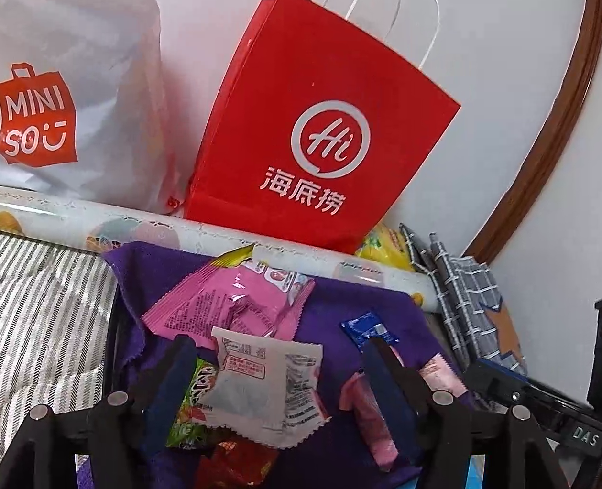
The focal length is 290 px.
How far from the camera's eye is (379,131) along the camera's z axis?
0.942ft

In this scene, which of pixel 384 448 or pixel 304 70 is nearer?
pixel 384 448

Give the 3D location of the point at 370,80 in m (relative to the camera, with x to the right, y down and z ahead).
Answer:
(0.070, -0.161, 0.249)

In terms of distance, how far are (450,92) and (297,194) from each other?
35.2cm

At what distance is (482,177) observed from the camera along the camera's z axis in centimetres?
55.4

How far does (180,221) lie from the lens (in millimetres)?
247

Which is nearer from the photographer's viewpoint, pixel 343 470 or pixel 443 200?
pixel 343 470

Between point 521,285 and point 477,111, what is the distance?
41.8cm

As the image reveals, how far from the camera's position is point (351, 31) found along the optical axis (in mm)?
215

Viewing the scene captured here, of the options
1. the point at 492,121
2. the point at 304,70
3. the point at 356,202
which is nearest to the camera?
the point at 304,70

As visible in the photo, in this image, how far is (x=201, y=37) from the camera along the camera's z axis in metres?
0.275

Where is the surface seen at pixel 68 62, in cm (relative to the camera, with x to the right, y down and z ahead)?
(-16.2, -13.7, 13.0)

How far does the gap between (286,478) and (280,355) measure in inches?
3.72

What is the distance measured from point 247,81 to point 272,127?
0.053 metres

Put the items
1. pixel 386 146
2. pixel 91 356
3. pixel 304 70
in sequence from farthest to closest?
pixel 386 146, pixel 304 70, pixel 91 356

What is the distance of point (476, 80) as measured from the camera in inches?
15.90

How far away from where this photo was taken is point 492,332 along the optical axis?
447mm

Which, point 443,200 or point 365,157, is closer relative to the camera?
point 365,157

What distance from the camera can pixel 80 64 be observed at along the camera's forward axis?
136 mm

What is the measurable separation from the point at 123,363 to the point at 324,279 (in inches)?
8.16

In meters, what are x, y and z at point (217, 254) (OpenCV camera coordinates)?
(-0.072, 0.008, 0.249)

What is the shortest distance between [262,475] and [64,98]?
0.934ft

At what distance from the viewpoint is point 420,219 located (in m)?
0.576
